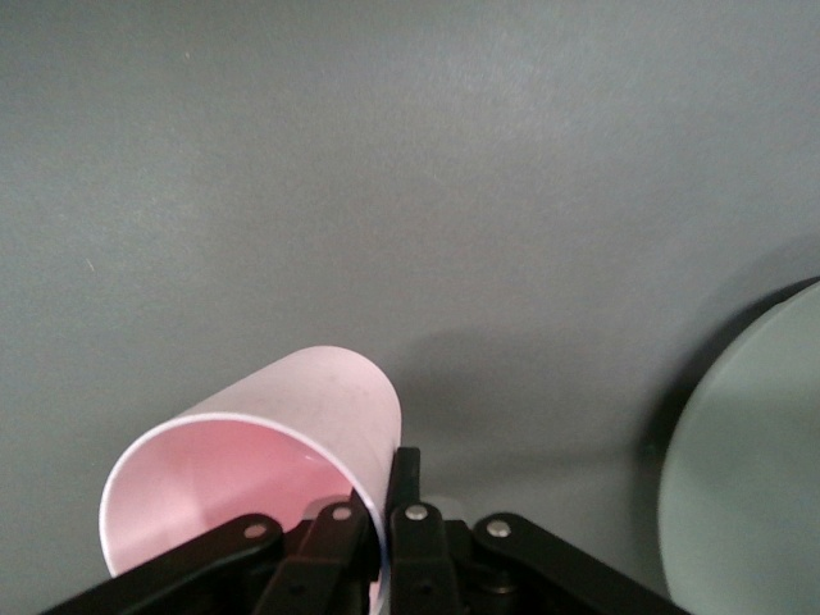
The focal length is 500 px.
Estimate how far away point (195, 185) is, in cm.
24.8
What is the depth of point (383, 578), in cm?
12.5
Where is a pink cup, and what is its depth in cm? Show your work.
Pixel: (303, 432)
Opposite edges: (128, 447), (385, 484)
Span in pixels = sqrt((385 - 128)**2 + (484 - 447)**2) = 260 px
Physical span ~ 6.7 cm
Depth = focal length * physical span / span in pixels = 500 * 6.7 / 260 = 12.9 cm
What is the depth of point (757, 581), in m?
0.207
